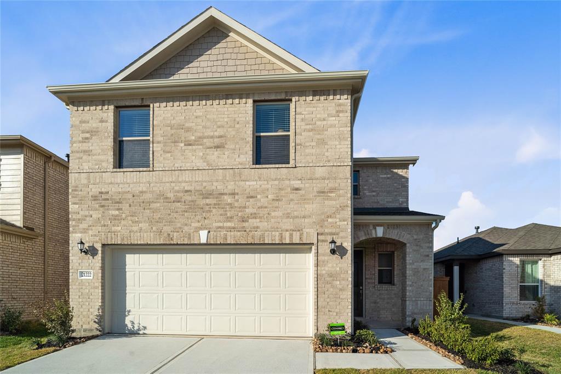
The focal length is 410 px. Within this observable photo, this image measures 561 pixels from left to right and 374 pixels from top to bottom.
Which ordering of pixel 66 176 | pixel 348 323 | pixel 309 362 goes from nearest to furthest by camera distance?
pixel 309 362, pixel 348 323, pixel 66 176

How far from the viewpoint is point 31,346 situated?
9570 millimetres

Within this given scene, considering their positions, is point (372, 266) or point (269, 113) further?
point (372, 266)

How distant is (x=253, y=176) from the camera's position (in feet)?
34.1

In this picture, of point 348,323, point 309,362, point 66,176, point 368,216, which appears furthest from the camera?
point 66,176

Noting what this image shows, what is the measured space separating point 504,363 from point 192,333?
708 centimetres

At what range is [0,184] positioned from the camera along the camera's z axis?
43.0 ft

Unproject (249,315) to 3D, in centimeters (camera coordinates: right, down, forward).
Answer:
(-78, 321, 1035)

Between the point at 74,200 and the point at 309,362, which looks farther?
the point at 74,200

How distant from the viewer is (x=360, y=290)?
13.6 metres

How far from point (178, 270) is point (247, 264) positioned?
1.82 meters

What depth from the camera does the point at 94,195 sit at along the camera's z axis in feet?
35.5

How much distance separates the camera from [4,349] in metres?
9.58

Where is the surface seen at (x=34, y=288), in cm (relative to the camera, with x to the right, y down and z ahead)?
(-782, 323, 1309)

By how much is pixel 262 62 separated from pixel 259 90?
104 cm

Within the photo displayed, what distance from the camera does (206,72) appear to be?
37.0ft

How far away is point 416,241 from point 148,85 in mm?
8921

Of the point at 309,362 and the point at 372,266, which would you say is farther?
the point at 372,266

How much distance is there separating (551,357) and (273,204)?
7148 millimetres

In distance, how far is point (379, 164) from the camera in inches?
592

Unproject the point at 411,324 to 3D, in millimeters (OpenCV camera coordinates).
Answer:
(3840, 4017, 12062)

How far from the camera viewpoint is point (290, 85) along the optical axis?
10.4 meters

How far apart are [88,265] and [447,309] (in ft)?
29.5
